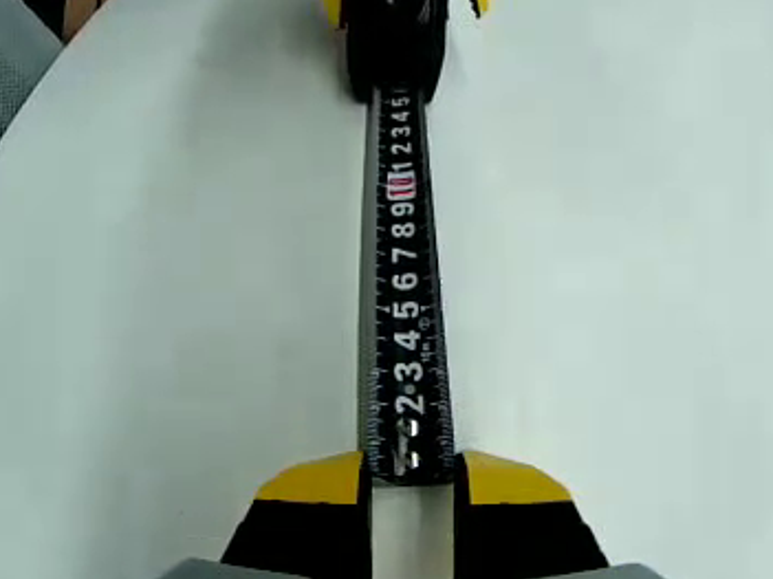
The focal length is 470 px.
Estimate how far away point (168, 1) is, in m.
0.298
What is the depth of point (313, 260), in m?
0.166
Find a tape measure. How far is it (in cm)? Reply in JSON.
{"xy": [408, 437], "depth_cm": 11.9}
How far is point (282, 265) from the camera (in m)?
0.164
